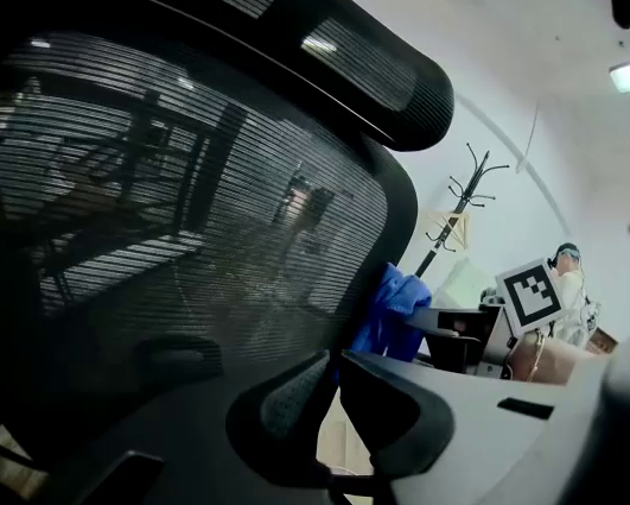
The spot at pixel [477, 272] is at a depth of 110.8 centimeters.
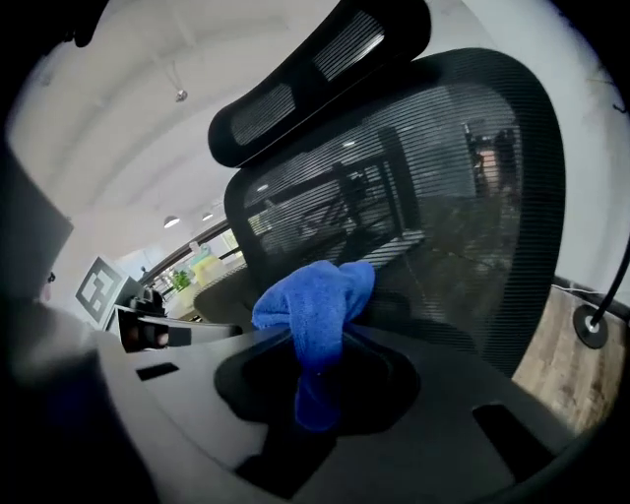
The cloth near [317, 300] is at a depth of 8.4 centimeters.
